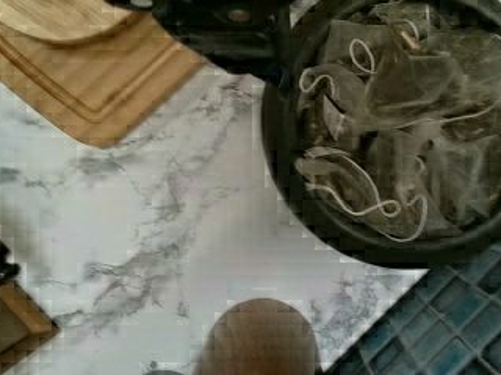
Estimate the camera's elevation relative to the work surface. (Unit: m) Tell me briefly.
The lens's height over the work surface is 0.388 m.

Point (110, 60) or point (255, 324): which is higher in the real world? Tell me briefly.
The one that's higher is point (255, 324).

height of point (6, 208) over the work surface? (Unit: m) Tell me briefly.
Point (6, 208) is 0.000 m above the work surface.

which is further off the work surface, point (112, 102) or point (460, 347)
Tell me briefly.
The one that's higher is point (460, 347).

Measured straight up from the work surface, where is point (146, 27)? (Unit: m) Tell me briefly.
Measured up from the work surface, point (146, 27) is at 0.020 m.

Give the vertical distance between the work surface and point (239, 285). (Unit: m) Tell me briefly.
Measured up from the work surface, point (239, 285) is at 0.000 m.

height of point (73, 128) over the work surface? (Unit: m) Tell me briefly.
Measured up from the work surface, point (73, 128) is at 0.019 m.

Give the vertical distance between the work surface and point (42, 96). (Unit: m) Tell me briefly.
Point (42, 96) is 0.019 m above the work surface.

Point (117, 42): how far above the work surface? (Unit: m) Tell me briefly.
Relative to the work surface, the height of point (117, 42) is 0.020 m.

